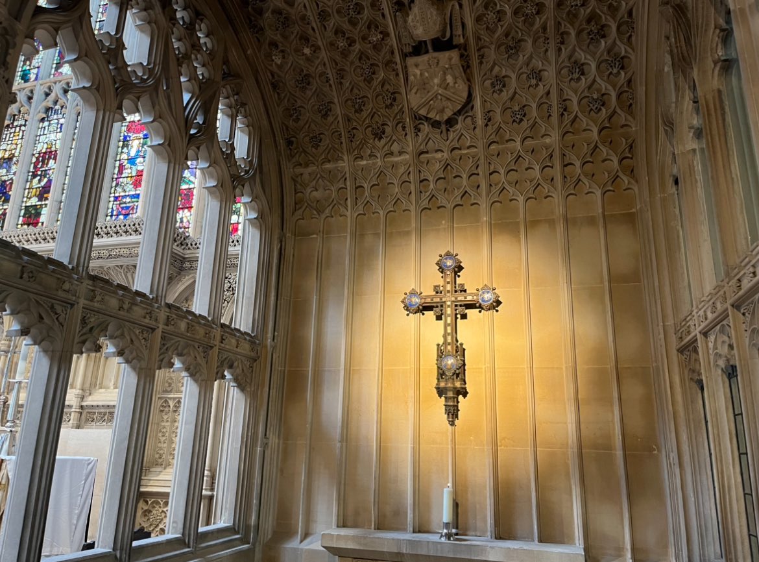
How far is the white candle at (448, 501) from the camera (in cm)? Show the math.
Edges: (448, 484), (447, 523)
True span ≈ 37.2 cm
Span in pixels = √((448 - 447)² + (523 - 484)²) = 39 px
Focal length ≈ 580 px
Distance = focal length · true span / span in pixels = 580 · 37.2 / 39 = 553.2 cm
